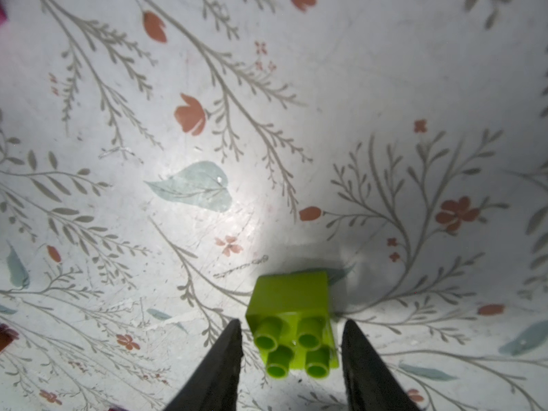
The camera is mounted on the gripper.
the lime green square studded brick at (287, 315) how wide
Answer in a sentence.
The lime green square studded brick at (287, 315) has a width of 0.030m.
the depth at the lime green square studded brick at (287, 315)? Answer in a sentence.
The image puts the lime green square studded brick at (287, 315) at a depth of 0.084m.
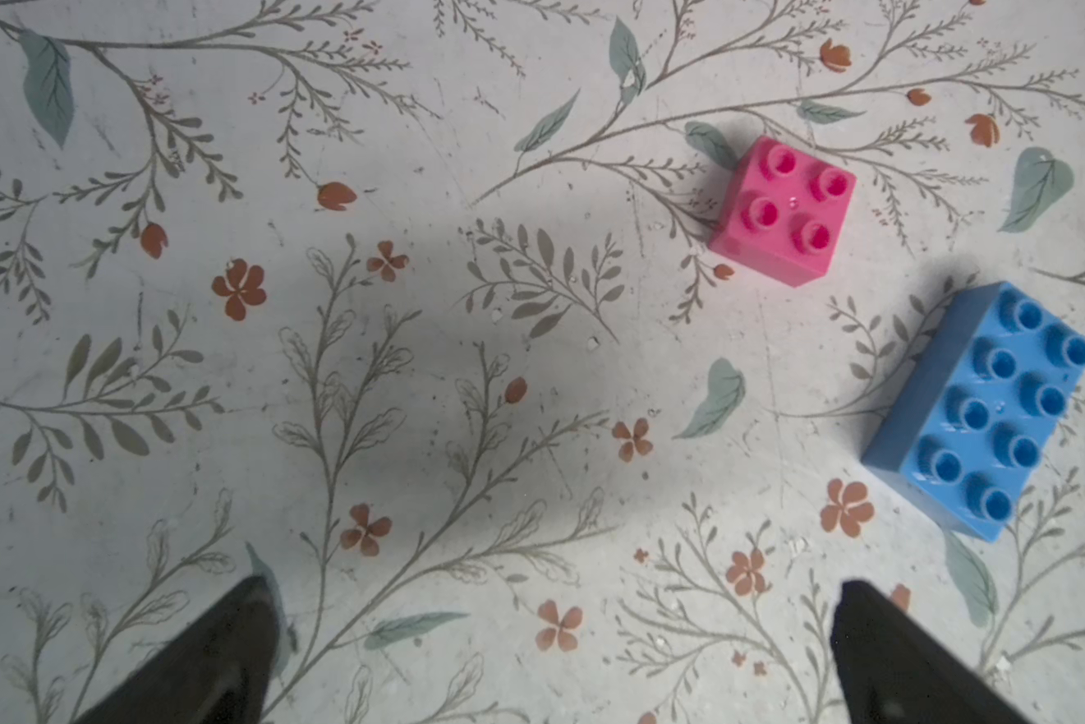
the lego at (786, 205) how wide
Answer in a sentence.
The lego at (786, 205) has a width of 0.033m.
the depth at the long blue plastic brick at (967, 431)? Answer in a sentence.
The image puts the long blue plastic brick at (967, 431) at a depth of 0.152m.
